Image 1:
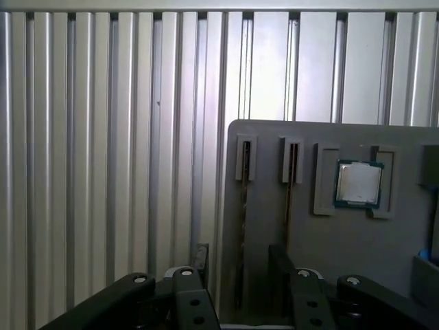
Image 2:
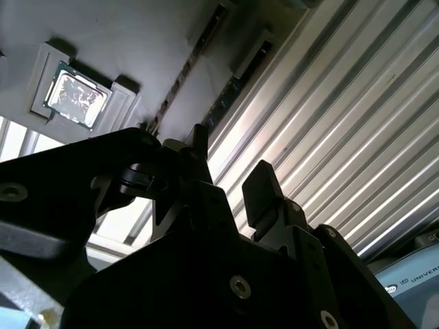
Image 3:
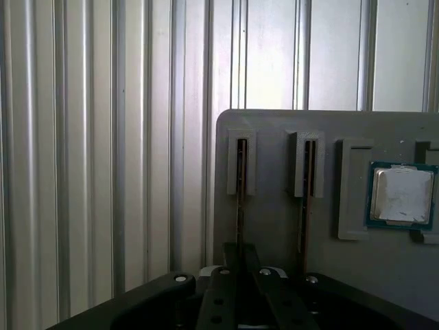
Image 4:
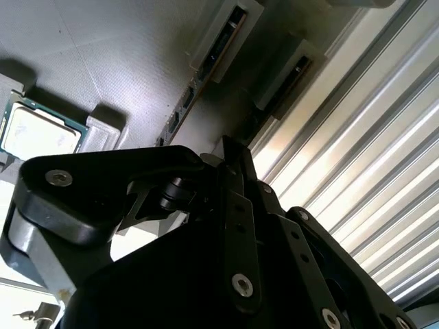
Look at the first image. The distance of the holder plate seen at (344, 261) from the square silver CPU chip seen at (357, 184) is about seven centimetres.
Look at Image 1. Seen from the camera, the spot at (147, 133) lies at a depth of twenty-four centimetres.
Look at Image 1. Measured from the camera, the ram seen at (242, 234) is twenty-three centimetres away.
